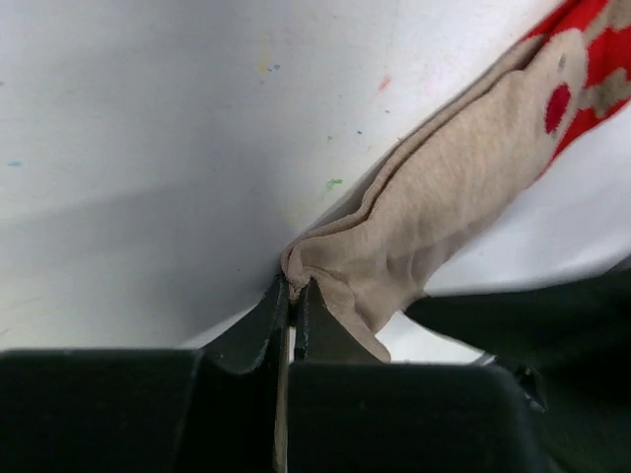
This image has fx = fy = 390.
Q1. Estimate the depth separation of point (456, 122) relative to point (557, 353). [mm]
A1. Approximately 33 millimetres.

Q2. Estimate the depth separation of point (564, 314) relative to point (179, 212). [mm]
A2. Approximately 21 millimetres.

Q3. Estimate the depth separation of point (548, 168) relative to point (35, 275). [mm]
A3. Approximately 136 millimetres.

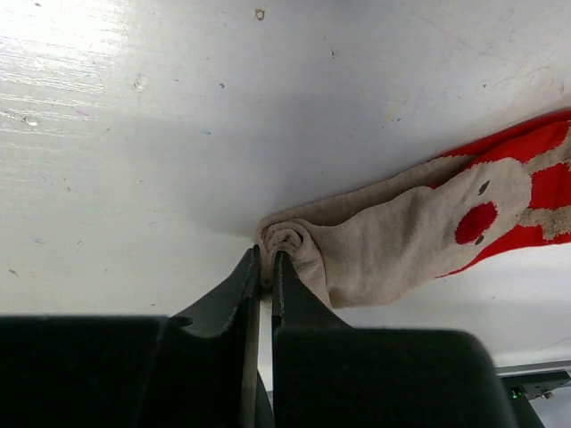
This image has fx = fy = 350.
Q4. Estimate the depth separation of point (344, 160) relative to point (36, 113). [mm]
A4. Approximately 33 millimetres.

Q5. Estimate the depth separation of point (54, 176) relative to point (228, 320). [mm]
A5. Approximately 43 millimetres.

Q6. Estimate the depth separation of point (434, 297) relative to point (467, 135). [mm]
A6. Approximately 92 millimetres.

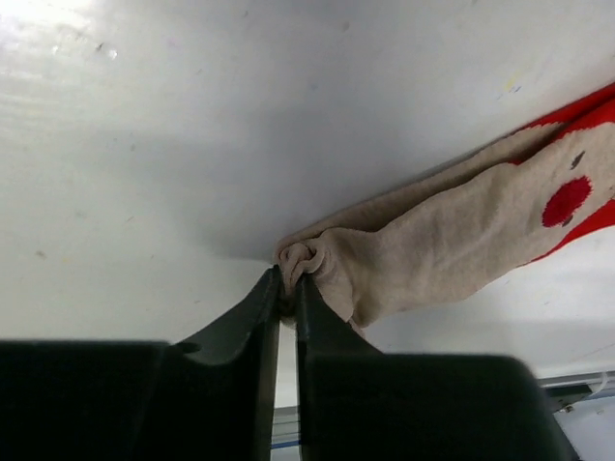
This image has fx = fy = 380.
Q7. Estimate the depth separation of point (538, 331) relative to point (480, 225). [mm]
A7. Approximately 137 millimetres.

Q8. Estimate the depth separation of point (575, 344) relative to point (254, 336). [mm]
A8. Approximately 254 millimetres.

Q9. Estimate the depth separation of point (559, 285) relative to point (55, 228). [mm]
A9. Approximately 115 millimetres.

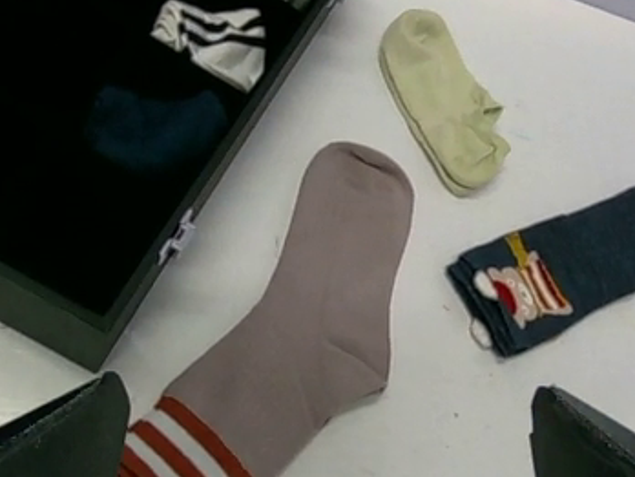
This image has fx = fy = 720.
Q10. Estimate the depth separation of point (382, 35) relative to point (239, 86). [mm]
A10. Approximately 121 millimetres.

Q11. Estimate the depth separation of point (595, 79) relative to point (296, 393). [mm]
A11. Approximately 234 millimetres.

